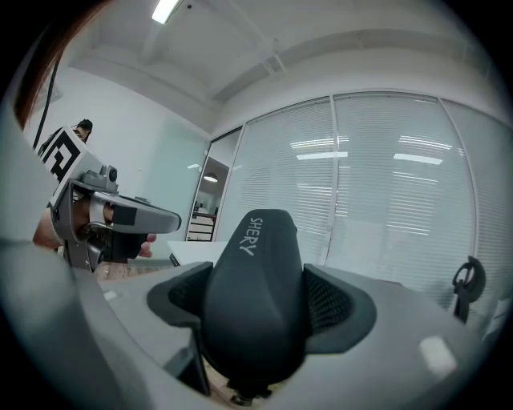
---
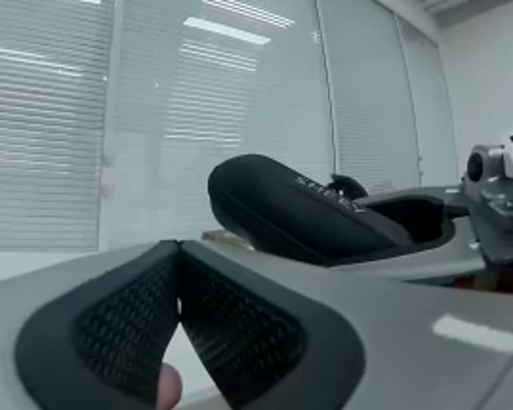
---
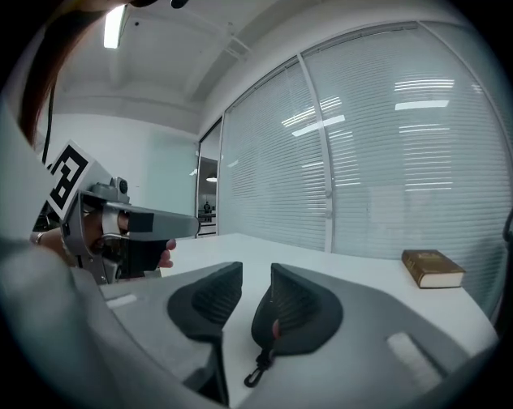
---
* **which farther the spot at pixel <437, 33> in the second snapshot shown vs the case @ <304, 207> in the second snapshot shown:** The spot at pixel <437, 33> in the second snapshot shown.
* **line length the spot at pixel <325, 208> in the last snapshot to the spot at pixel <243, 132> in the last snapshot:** 1.00 m.
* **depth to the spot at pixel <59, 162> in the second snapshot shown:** 0.72 m.
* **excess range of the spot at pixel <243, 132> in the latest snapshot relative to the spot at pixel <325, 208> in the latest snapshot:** 0.51 m.
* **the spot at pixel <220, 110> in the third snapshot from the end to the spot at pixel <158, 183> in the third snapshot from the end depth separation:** 0.66 m.
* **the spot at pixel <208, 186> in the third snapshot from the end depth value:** 3.30 m.
